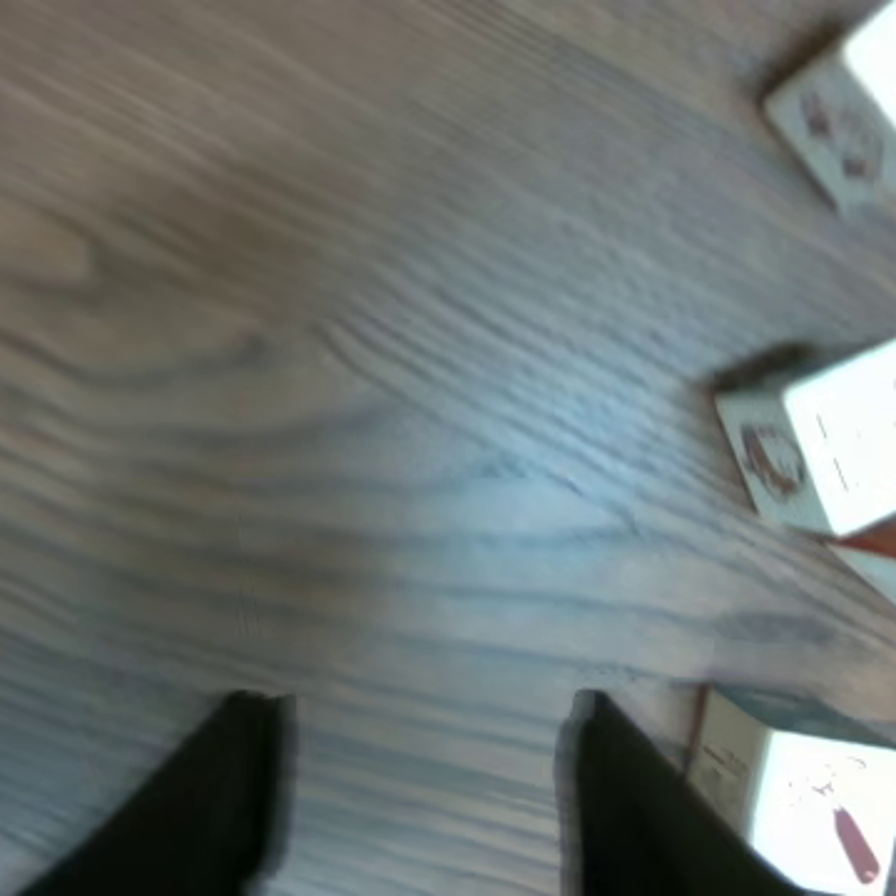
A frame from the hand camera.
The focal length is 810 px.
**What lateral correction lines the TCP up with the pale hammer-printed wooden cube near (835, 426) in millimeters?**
right 85 mm

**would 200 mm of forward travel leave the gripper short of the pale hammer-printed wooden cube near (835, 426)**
no

